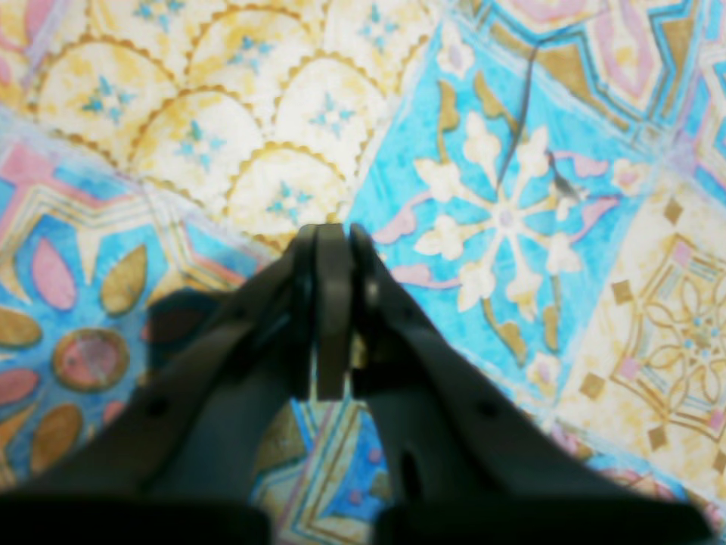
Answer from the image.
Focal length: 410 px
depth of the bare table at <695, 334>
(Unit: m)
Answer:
0.169 metres.
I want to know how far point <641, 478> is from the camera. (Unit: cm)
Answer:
16.4 centimetres.
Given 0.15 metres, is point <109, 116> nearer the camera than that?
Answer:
Yes.
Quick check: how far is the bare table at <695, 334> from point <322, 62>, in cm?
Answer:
17.2 centimetres.
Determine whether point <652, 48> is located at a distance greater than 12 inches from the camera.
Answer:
No.
